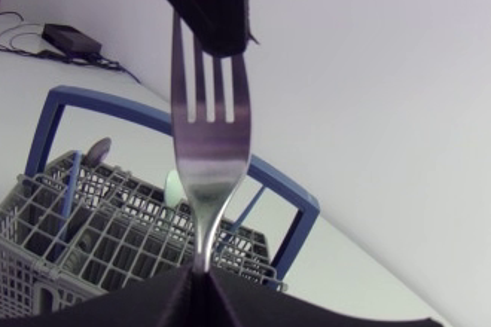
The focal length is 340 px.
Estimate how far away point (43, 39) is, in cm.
103.6
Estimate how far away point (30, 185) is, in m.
0.243
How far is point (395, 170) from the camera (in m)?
0.617
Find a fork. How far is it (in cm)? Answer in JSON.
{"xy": [210, 143], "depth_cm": 10.7}
